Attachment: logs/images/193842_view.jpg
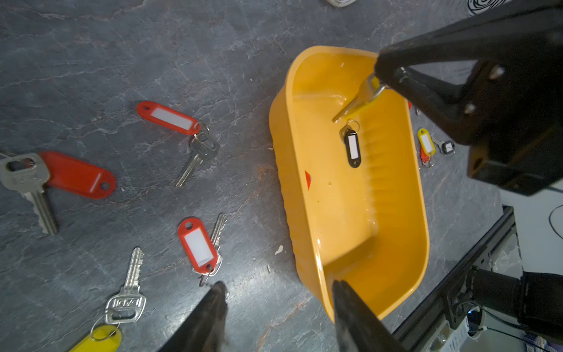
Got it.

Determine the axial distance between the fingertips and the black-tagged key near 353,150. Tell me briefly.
19.3 cm along the approach axis.

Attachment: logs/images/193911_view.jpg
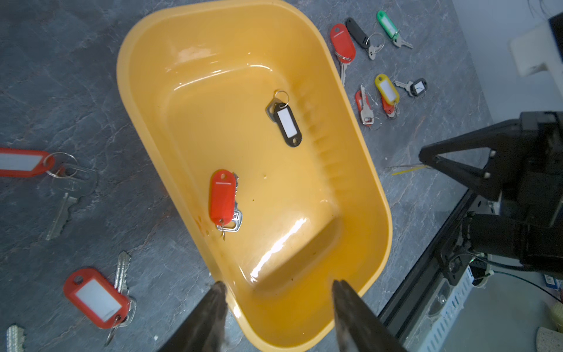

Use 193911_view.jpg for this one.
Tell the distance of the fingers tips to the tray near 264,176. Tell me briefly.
About 12.7 cm from the tray near 264,176.

